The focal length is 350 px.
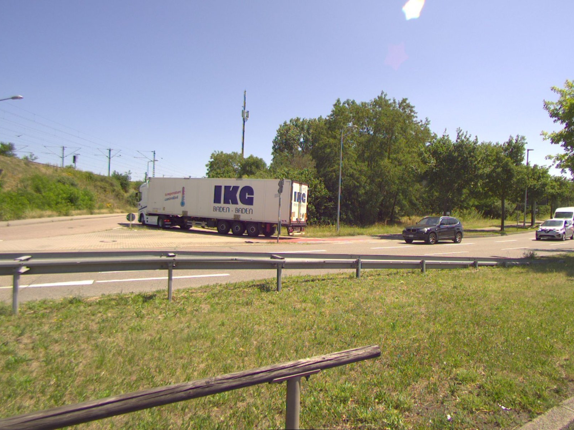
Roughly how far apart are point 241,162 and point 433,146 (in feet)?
84.5

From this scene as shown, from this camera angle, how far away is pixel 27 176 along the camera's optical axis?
4172 cm

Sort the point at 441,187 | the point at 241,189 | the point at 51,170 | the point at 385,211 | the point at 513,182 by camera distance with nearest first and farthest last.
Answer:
the point at 241,189
the point at 441,187
the point at 513,182
the point at 385,211
the point at 51,170

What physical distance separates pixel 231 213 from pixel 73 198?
26.4 metres

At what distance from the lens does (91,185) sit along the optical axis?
185 ft

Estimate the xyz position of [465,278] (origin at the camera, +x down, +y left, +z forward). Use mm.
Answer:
(1372, -4013, 7734)

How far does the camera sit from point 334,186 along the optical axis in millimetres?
35974

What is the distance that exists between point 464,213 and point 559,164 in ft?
125

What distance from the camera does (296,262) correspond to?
23.9 feet

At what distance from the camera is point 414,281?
751 centimetres

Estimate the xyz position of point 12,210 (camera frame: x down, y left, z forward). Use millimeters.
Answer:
(-326, 21225, 28343)

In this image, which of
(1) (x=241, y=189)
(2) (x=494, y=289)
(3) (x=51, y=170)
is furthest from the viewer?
(3) (x=51, y=170)

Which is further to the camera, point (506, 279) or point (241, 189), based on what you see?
point (241, 189)

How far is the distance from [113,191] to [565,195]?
7519 centimetres

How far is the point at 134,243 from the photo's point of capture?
16847mm

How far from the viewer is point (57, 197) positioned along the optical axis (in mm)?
38732

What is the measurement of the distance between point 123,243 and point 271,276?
11.6m

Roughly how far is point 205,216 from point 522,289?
25355mm

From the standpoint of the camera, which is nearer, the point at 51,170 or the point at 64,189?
the point at 64,189

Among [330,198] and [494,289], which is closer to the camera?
[494,289]

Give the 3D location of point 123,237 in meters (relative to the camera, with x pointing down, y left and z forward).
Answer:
(1.16, 8.77, 19.39)

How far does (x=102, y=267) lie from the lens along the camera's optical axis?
5.83 m

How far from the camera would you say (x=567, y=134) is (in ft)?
37.9
